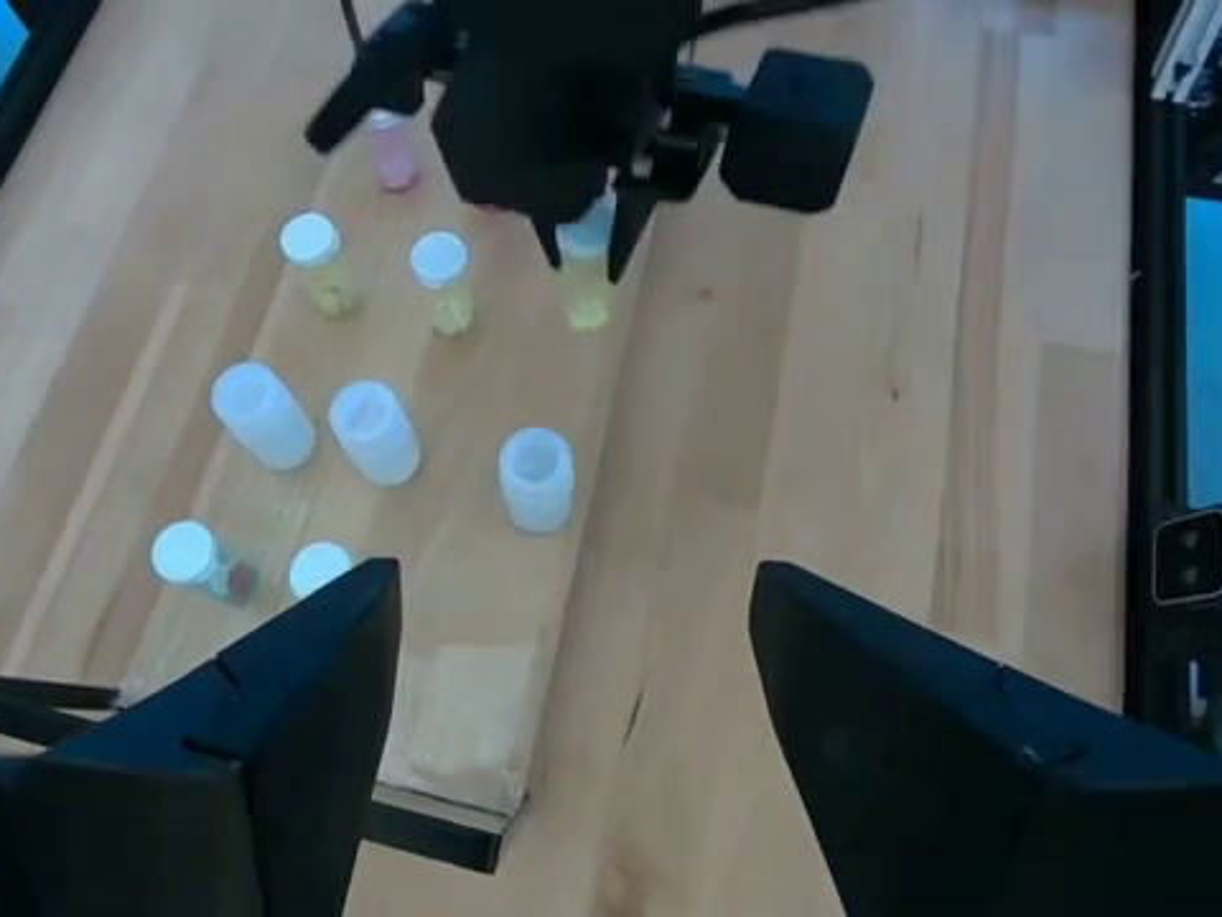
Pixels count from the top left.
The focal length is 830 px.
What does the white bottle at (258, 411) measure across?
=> About 3.3 cm
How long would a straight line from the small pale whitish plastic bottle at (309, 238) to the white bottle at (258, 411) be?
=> About 9.1 cm
